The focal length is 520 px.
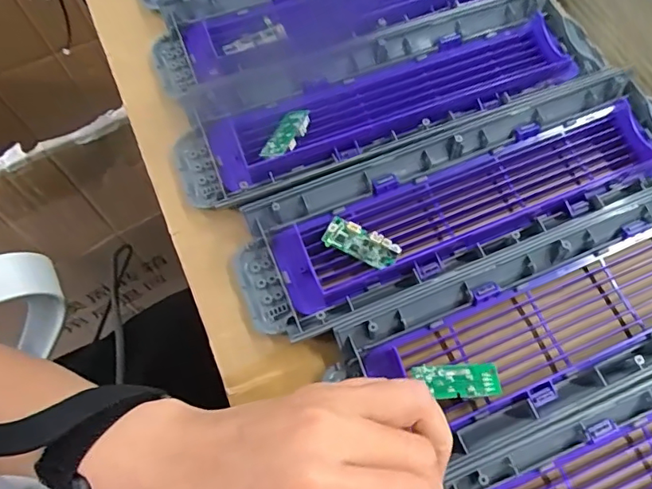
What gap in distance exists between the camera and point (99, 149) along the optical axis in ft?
2.161

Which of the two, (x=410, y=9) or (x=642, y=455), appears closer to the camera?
(x=642, y=455)

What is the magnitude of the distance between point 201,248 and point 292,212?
6.2 centimetres

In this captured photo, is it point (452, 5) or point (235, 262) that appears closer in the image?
point (235, 262)

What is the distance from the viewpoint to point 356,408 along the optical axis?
20.6 centimetres

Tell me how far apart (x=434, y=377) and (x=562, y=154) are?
0.565 feet

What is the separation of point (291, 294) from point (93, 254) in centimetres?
57.4

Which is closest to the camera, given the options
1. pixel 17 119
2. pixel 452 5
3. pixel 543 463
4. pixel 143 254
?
pixel 543 463

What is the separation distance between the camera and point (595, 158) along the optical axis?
32.6cm

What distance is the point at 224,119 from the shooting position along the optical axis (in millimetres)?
340

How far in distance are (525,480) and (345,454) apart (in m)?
0.120

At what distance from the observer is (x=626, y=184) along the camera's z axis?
0.312m

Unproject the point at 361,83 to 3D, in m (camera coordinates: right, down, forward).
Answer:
(0.024, -0.108, 0.349)

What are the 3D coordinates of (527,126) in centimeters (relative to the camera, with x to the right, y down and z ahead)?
(12.9, -7.6, 32.8)

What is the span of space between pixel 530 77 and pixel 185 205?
24.1cm

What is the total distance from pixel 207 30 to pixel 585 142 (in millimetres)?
268

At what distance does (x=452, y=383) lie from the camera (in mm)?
265

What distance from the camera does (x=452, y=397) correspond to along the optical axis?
0.261m

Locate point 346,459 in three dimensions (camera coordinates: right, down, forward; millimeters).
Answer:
(7, 76, 184)

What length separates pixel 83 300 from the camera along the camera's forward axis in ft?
2.869

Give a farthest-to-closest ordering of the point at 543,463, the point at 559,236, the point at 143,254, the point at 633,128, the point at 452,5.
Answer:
1. the point at 143,254
2. the point at 452,5
3. the point at 633,128
4. the point at 559,236
5. the point at 543,463

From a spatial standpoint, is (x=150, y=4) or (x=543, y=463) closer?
(x=543, y=463)

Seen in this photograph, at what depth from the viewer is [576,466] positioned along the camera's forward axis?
25.4 cm
